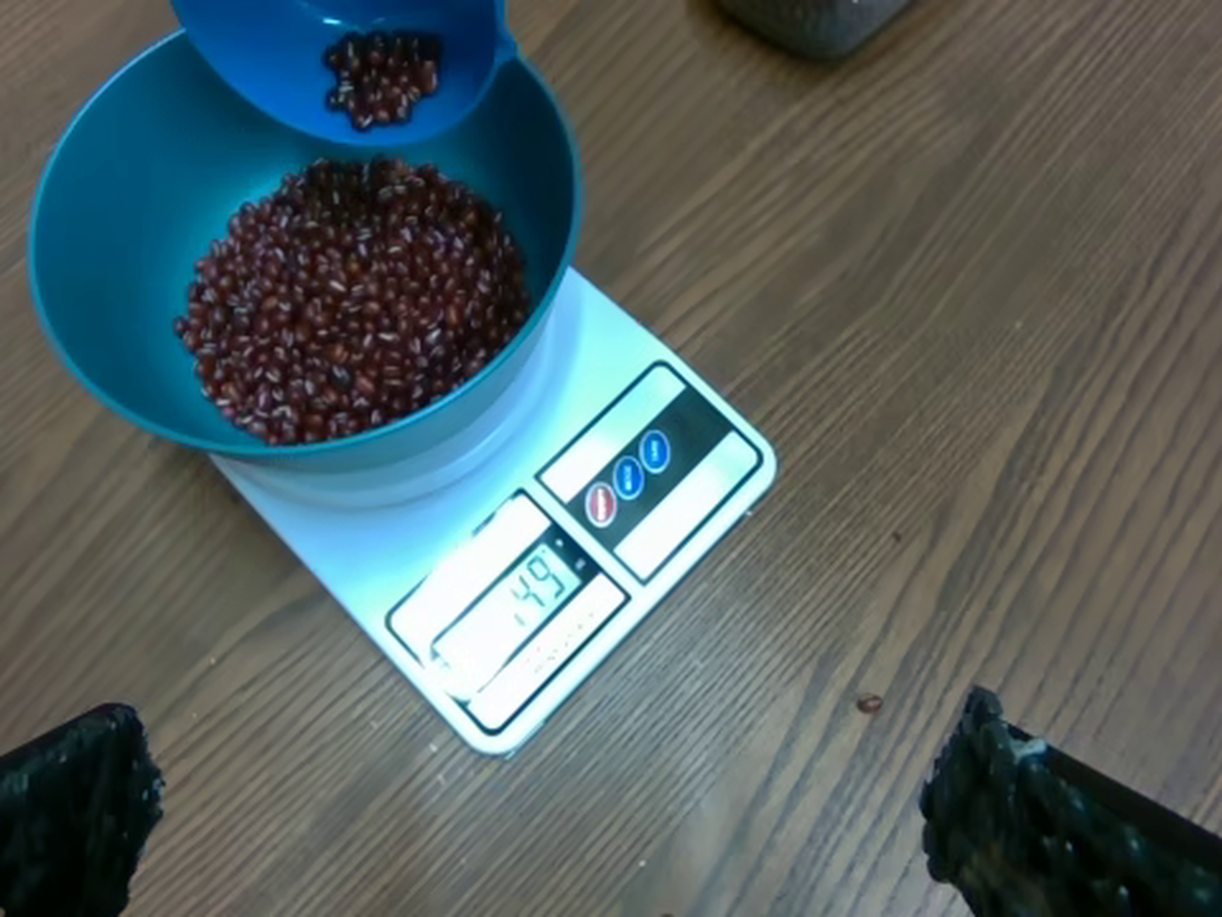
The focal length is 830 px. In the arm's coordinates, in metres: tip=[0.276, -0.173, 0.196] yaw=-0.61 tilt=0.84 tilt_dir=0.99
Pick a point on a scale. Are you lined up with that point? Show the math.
Scale: pixel (495, 548)
Where the gripper would land if it went straight down: (575, 782)
Offset right in the picture ≈ -0.028 m
Offset up in the picture ≈ 0.077 m
Picture right, in the arm's axes = (cos(yaw), sin(yaw)) = (cos(-0.61), sin(-0.61)) = (0.820, -0.573)
Picture up, in the arm's axes = (-sin(yaw), cos(yaw)) = (0.573, 0.820)
Move = offset right × picture right + offset up × picture up = -0.028 × (0.820, -0.573) + 0.077 × (0.573, 0.820) = (0.021, 0.079) m
Goal = tip + move = (0.276, -0.173) + (0.021, 0.079) = (0.297, -0.094) m
Length of the move = √(0.021² + 0.079²) = 0.082 m
Lined up (within 0.02 m)? 0.082 ≥ 0.02, so no
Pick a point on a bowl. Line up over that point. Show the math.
Bowl: pixel (174, 151)
Where the gripper would land if it went straight down: (575, 782)
Offset right in the picture ≈ -0.142 m
Offset up in the picture ≈ 0.206 m
Picture right, in the arm's axes = (cos(yaw), sin(yaw)) = (cos(-0.61), sin(-0.61)) = (0.820, -0.573)
Picture up, in the arm's axes = (-sin(yaw), cos(yaw)) = (0.573, 0.820)
Move = offset right × picture right + offset up × picture up = -0.142 × (0.820, -0.573) + 0.206 × (0.573, 0.820) = (0.002, 0.250) m
Goal = tip + move = (0.276, -0.173) + (0.002, 0.250) = (0.278, 0.077) m
Length of the move = √(0.002² + 0.250²) = 0.250 m
Lined up before moving (within 0.02 m)? 0.250 ≥ 0.02, so no
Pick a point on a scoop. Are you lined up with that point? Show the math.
Scoop: pixel (263, 39)
Where the gripper would land if it went straight down: (575, 782)
Offset right in the picture ≈ -0.104 m
Offset up in the picture ≈ 0.231 m
Picture right, in the arm's axes = (cos(yaw), sin(yaw)) = (cos(-0.61), sin(-0.61)) = (0.820, -0.573)
Picture up, in the arm's axes = (-sin(yaw), cos(yaw)) = (0.573, 0.820)
Move = offset right × picture right + offset up × picture up = -0.104 × (0.820, -0.573) + 0.231 × (0.573, 0.820) = (0.047, 0.249) m
Goal = tip + move = (0.276, -0.173) + (0.047, 0.249) = (0.323, 0.076) m
Length of the move = √(0.047² + 0.249²) = 0.253 m
Lined up (within 0.02 m)? 0.253 ≥ 0.02, so no
